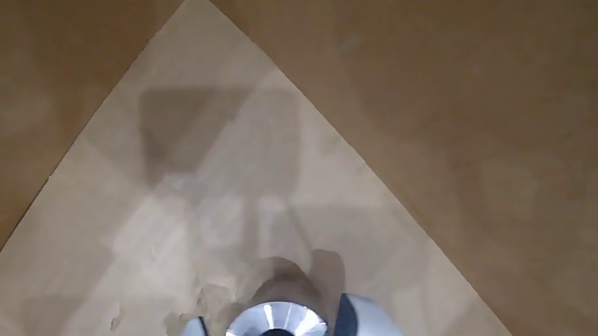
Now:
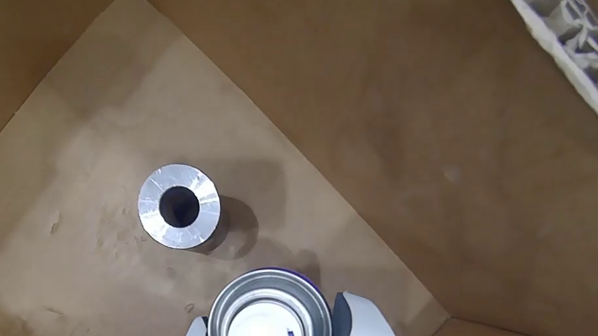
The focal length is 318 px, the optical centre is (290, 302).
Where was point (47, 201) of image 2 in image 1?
[103, 290]
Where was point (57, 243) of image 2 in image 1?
out of view
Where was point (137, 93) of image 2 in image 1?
[212, 152]
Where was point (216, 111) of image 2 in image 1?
[315, 177]
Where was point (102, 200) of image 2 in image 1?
[172, 289]
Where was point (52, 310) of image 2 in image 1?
out of view
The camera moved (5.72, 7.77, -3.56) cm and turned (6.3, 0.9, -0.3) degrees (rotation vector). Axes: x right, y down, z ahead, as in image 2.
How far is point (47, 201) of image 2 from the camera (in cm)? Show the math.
In image 1: (103, 290)
Lens distortion: too large to triangulate
Depth by eye ≈ 19.8 cm
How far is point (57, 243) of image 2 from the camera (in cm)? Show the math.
In image 1: out of view, so can't triangulate
Depth by eye ≈ 20.2 cm
